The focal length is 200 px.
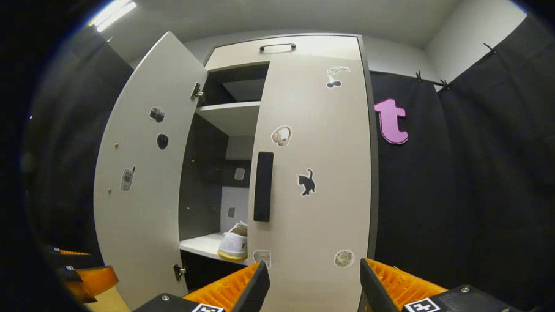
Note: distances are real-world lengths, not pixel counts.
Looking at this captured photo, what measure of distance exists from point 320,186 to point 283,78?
0.333m

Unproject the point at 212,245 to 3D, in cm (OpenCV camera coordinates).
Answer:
(-20.7, 29.7, 51.1)

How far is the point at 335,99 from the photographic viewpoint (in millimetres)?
435

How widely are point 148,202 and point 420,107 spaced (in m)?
1.252

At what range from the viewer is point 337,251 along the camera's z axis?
0.340 m

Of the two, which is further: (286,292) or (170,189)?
(170,189)

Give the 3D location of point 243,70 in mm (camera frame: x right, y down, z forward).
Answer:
(-121, -317, 578)

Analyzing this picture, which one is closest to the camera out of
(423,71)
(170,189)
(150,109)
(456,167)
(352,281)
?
(352,281)

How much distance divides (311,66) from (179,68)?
0.366 meters

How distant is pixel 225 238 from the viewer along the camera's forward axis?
422mm

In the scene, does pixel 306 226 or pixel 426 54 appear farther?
pixel 426 54

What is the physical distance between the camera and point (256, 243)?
37.8cm

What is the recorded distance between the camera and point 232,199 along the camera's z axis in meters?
0.761

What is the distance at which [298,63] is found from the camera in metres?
0.496

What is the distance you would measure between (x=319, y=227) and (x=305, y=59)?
0.500 m

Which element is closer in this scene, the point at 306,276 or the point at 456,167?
the point at 306,276

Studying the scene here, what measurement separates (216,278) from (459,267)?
1093 mm

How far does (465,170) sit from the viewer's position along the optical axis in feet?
2.027

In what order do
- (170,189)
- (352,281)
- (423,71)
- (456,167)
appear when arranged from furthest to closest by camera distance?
(423,71), (456,167), (170,189), (352,281)

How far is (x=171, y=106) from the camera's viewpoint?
0.446m

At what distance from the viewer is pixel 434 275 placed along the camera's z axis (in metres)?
0.533

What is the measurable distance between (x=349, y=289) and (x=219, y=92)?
789 millimetres

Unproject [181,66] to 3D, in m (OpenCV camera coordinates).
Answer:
(-0.278, -0.284, 0.447)
